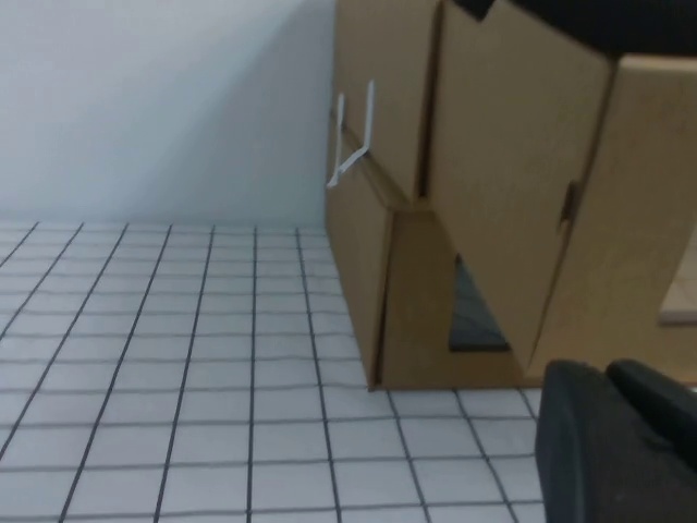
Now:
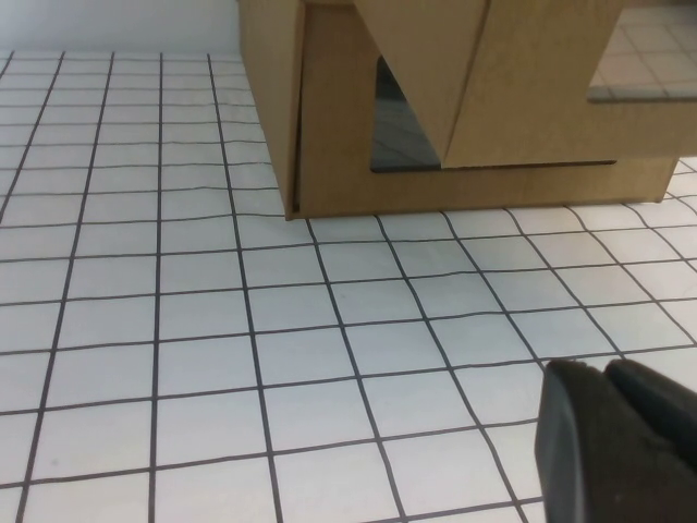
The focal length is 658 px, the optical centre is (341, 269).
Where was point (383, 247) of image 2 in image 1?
[462, 424]
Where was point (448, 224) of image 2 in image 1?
[525, 402]
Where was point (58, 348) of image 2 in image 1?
[160, 513]
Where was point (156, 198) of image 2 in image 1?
[250, 366]
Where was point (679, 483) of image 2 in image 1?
on the gripper
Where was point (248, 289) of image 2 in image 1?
[334, 461]
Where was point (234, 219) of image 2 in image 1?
[320, 389]
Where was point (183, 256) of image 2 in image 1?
[274, 425]
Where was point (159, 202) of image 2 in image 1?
[252, 370]
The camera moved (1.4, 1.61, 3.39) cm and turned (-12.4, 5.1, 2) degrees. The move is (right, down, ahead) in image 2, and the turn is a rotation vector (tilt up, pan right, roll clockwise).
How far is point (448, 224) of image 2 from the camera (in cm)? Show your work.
Match in image 1: (525, 402)
Lens distortion: small
Without the rotation = (525, 402) rotated by (12.4, -5.1, -2) degrees = (462, 251)
Shift in y = 251 - 224 = 27 px
Pixels from centre = 251 - 269 = -18 px
Depth = (focal length * move down - pixels from centre * move ahead) / shift = (658 * 1.61 - (-18) * 3.39) / 27 = (1059.38 - (-61.02)) / 27 = 1120.4 / 27 = 41.5 cm
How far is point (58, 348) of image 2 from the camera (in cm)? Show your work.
Match in image 1: (160, 513)
Lens distortion: small
Without the rotation = (160, 513) rotated by (12.4, -5.1, -2) degrees = (113, 372)
Shift in x = 113 - 58 = 55 px
Pixels from centre = 113 - 341 = -228 px
Depth = (focal length * move right - pixels from centre * move ahead) / shift = (658 * 1.4 - (-228) * 3.39) / 55 = (921.2 - (-772.92)) / 55 = 1694.12 / 55 = 30.8 cm
